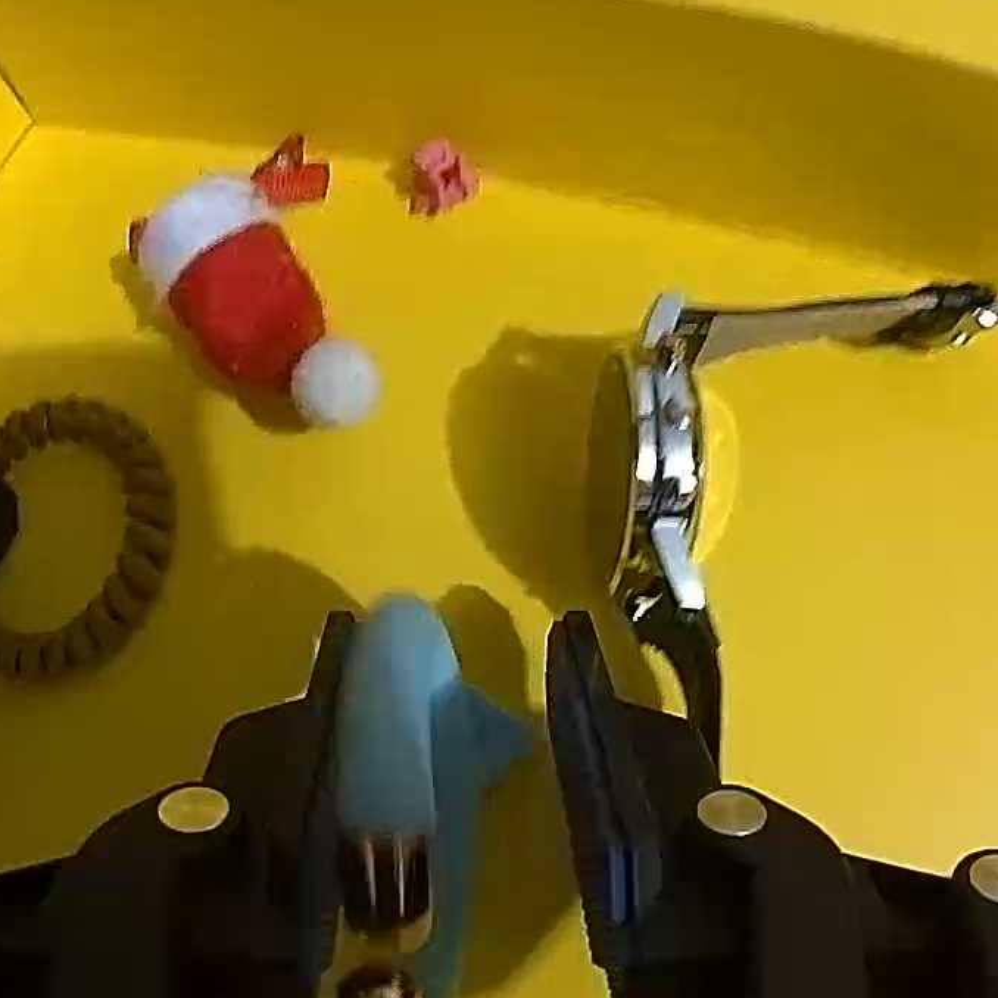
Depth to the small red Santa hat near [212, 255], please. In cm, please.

16.2 cm.

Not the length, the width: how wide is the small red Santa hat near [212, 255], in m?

0.024 m.

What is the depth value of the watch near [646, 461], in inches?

4.4 in.

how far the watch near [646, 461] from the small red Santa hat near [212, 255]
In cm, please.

9.2 cm.

